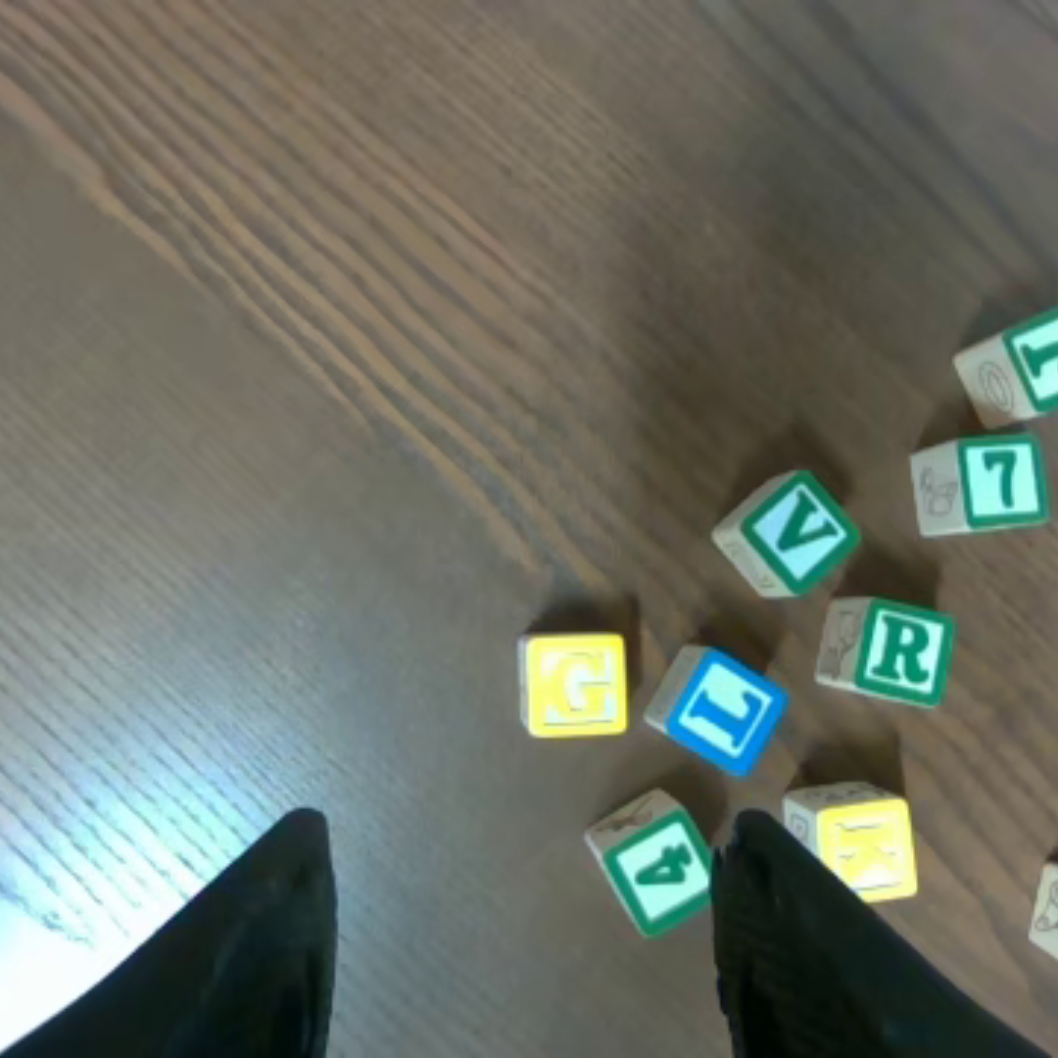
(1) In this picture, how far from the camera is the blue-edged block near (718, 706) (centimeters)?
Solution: 29.4 cm.
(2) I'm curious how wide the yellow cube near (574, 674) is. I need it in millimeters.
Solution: 32 mm.
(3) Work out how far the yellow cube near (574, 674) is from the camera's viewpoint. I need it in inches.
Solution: 11.5 in.
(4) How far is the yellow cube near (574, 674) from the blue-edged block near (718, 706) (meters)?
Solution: 0.046 m.
